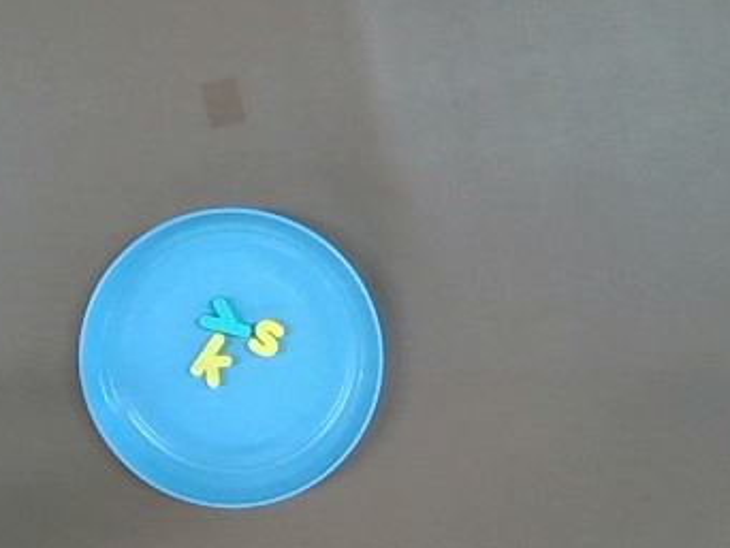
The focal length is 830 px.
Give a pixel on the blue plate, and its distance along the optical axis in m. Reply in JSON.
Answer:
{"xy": [150, 436], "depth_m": 0.542}

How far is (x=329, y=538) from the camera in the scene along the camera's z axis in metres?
0.570

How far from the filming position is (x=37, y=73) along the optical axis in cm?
52.9

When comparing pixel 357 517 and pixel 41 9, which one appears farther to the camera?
pixel 357 517

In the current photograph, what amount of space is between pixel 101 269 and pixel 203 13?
0.182m

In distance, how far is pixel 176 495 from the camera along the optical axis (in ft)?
1.759

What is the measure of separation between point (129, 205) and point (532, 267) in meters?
0.273

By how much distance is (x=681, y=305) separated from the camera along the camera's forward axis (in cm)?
58.0

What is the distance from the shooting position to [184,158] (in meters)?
0.542

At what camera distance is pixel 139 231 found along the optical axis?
54.3cm

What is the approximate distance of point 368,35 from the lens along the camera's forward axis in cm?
54.7

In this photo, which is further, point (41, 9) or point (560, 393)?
point (560, 393)

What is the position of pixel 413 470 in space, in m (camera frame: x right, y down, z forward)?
(0.032, 0.135, 0.571)

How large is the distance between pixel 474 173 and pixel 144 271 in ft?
0.749

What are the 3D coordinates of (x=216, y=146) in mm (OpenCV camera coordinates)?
(-99, -85, 543)

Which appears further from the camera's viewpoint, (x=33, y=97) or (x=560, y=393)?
(x=560, y=393)

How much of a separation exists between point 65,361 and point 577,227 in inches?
14.05

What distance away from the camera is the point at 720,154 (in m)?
0.575
